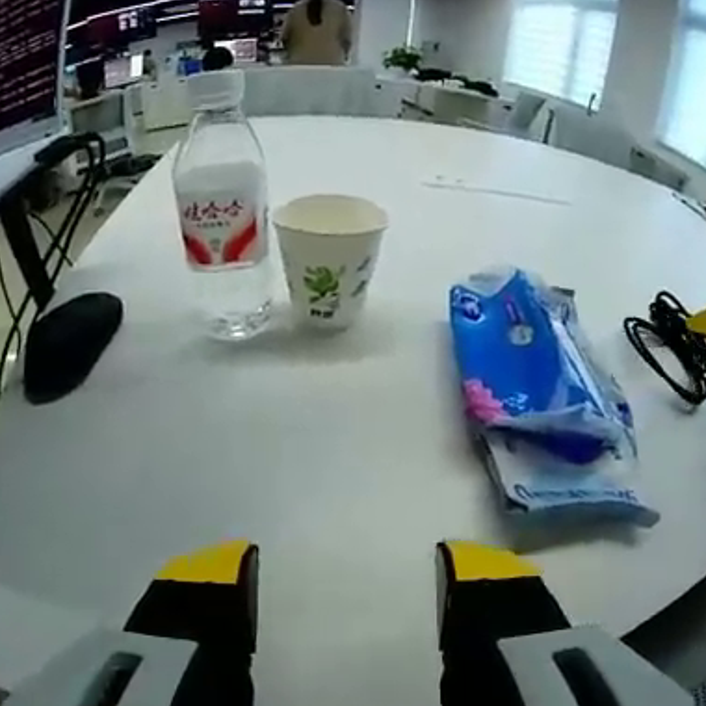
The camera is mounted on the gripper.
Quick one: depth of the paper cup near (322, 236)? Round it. Approximately 21 cm
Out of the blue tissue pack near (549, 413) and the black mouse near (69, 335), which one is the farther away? The black mouse
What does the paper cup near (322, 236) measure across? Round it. Approximately 6 cm
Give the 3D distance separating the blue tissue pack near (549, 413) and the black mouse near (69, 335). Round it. Approximately 31 cm
